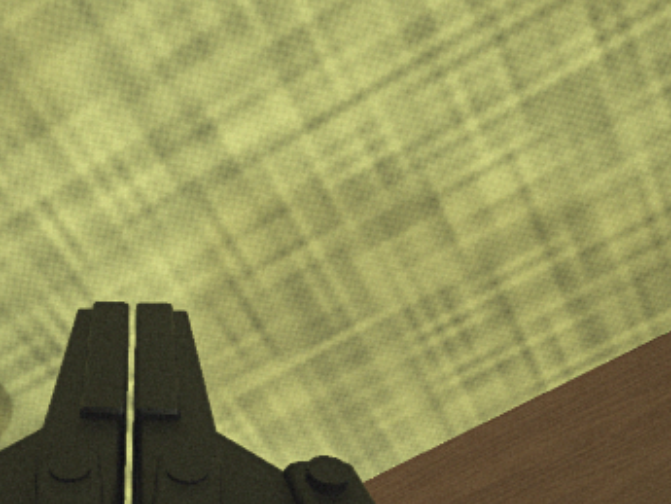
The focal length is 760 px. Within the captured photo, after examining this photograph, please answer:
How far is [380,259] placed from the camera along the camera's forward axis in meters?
0.170

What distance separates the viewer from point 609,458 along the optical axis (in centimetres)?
147.8

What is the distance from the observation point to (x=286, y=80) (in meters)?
0.149

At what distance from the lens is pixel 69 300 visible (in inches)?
6.07

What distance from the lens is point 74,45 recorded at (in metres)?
0.135

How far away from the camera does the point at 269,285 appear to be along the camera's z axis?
166 millimetres

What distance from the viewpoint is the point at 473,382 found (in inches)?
7.49

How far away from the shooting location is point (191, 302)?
16.2 centimetres

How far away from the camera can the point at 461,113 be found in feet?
0.531
